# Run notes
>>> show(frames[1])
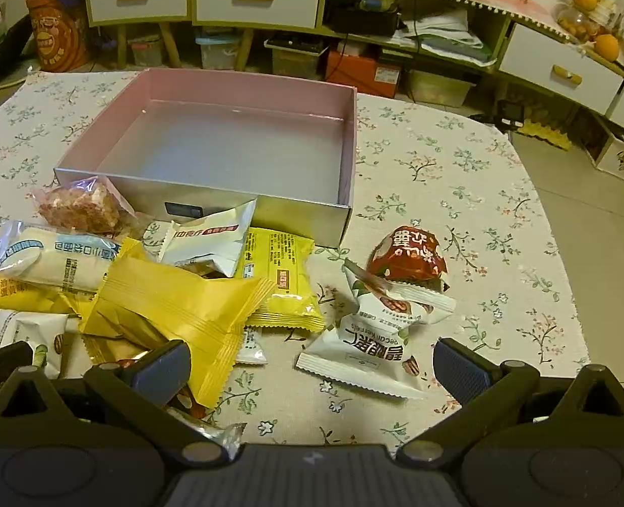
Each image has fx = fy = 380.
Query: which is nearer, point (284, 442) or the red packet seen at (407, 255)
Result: Point (284, 442)
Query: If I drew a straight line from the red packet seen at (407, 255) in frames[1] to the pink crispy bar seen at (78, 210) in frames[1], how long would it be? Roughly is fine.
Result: 24 centimeters
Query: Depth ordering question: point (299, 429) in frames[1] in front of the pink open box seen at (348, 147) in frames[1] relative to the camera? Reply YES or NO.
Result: YES
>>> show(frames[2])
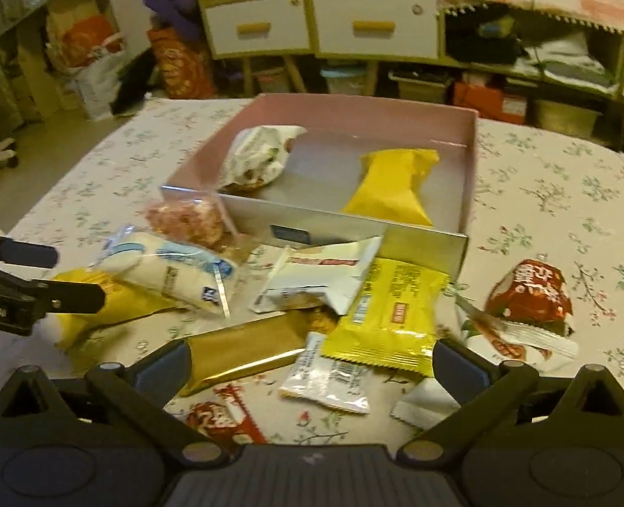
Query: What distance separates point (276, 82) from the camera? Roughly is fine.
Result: 121 centimeters
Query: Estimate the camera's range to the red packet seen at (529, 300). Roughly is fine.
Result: 21 centimeters
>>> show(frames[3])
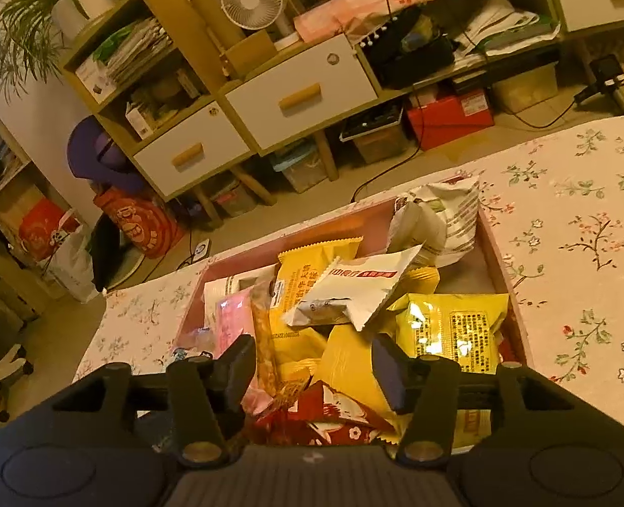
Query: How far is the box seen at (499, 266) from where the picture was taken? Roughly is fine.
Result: 19 centimeters
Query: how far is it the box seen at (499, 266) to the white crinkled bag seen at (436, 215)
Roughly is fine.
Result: 5 centimeters
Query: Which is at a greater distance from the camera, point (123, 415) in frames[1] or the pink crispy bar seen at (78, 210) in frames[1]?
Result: The pink crispy bar seen at (78, 210) in frames[1]
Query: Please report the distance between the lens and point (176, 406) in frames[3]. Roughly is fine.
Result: 7 centimeters
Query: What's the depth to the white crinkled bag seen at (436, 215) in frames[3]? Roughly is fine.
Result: 21 centimeters
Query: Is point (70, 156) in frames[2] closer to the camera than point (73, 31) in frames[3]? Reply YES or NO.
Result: NO
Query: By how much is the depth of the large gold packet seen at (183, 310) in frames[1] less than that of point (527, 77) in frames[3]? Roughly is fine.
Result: 63 centimeters
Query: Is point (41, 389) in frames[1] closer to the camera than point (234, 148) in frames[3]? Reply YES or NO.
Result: YES
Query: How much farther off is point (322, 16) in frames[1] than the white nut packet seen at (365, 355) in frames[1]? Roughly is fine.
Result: 70 centimeters
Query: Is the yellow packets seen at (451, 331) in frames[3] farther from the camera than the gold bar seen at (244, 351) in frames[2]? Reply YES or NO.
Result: NO
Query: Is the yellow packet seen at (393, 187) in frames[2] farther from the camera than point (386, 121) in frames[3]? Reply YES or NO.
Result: NO
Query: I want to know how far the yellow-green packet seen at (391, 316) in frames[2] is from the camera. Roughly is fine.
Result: 21 centimeters
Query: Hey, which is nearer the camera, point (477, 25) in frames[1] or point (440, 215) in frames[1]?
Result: Point (440, 215) in frames[1]
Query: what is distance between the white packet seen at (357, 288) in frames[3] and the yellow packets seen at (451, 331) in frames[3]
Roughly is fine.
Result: 6 centimeters
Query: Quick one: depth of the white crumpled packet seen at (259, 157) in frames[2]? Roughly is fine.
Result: 33 centimeters
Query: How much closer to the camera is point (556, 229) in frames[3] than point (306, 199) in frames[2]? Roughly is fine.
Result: 12 centimeters
